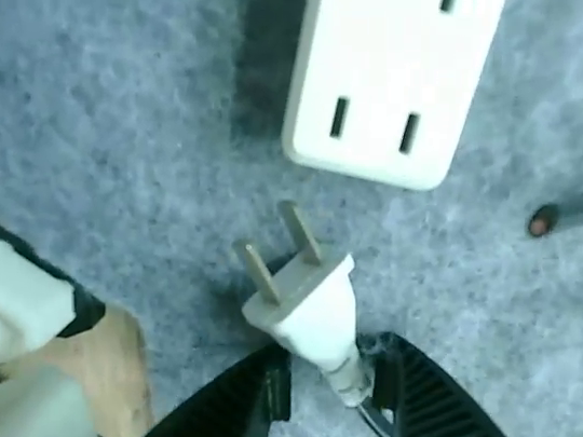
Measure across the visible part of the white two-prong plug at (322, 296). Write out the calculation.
Physical size: about 2.2 cm
Opposite edges: (280, 343), (353, 263)
Size in the image = sqrt((353 - 280)^2 + (343 - 263)^2) = 108 px
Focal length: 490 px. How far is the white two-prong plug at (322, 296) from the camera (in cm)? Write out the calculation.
Depth = focal length * physical size / size in the image = 490 * 2.2 / 108 = 10.0 cm
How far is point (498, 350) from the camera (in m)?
0.117
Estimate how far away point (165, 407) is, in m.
0.130
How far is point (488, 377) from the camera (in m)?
0.121
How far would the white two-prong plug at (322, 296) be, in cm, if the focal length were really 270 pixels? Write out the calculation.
Depth = focal length * physical size / size in the image = 270 * 2.2 / 108 = 5.5 cm
